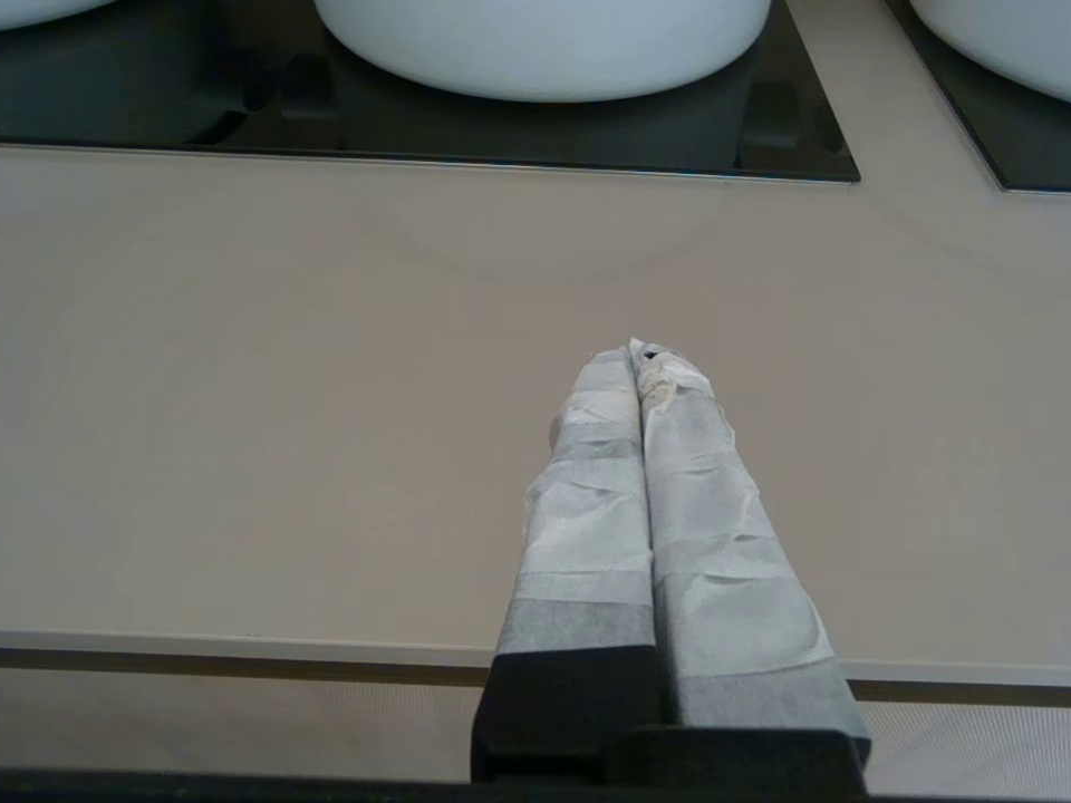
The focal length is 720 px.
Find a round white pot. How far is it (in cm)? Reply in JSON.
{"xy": [557, 51], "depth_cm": 37.8}
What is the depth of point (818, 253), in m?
0.313
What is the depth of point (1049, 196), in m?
0.347
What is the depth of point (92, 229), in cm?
30.8
